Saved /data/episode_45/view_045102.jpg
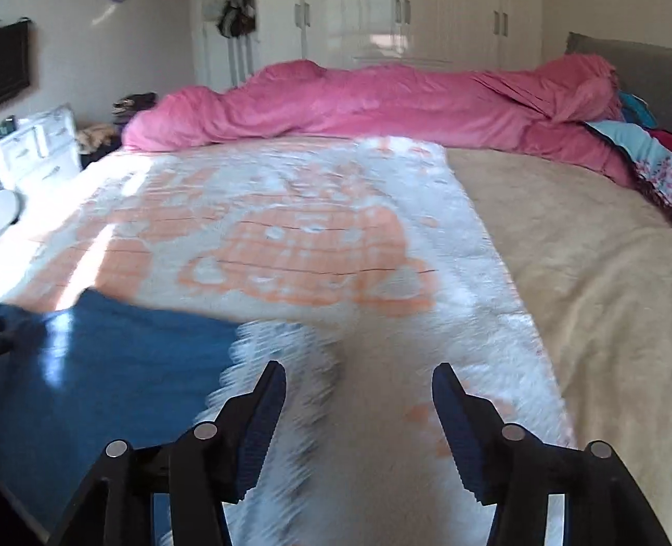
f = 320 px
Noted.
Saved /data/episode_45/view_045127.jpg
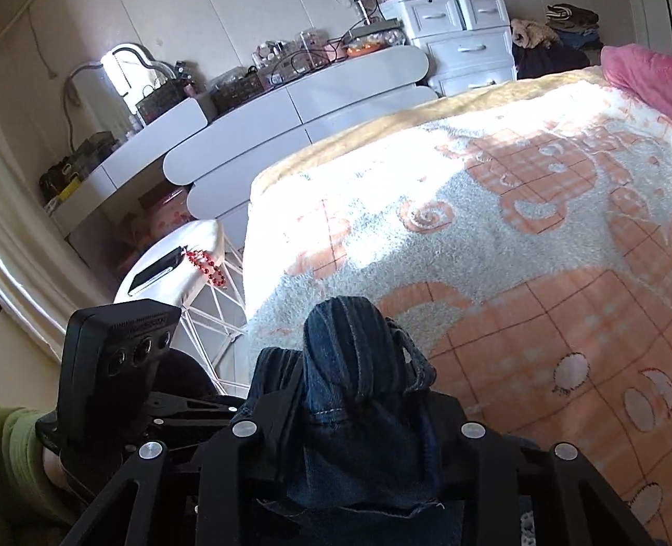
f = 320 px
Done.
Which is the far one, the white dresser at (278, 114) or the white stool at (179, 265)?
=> white dresser
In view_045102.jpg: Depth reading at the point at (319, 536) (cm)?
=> 12
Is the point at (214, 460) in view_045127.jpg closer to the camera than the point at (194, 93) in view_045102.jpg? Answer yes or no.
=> Yes.
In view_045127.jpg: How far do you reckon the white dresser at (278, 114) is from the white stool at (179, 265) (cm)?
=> 82
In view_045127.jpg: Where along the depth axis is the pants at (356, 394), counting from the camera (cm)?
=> 9
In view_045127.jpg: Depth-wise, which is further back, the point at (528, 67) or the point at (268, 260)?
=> point at (528, 67)
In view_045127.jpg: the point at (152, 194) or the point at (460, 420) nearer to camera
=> point at (460, 420)
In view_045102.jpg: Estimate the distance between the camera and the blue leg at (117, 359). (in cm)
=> 21
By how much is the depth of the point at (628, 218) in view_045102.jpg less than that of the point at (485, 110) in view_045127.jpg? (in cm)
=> 12
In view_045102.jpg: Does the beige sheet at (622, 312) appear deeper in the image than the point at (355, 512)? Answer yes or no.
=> Yes.
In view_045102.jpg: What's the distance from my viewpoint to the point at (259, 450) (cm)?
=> 8
